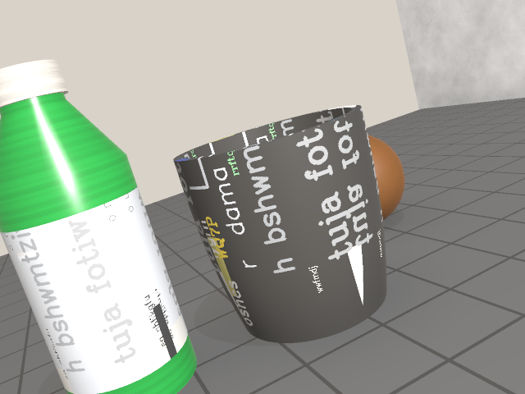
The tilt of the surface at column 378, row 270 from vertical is 9°.
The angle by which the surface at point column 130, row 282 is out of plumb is 0°.
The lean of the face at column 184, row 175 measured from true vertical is 2°.
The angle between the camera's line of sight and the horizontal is 12°.
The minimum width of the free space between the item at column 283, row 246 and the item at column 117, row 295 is 2.0 cm.
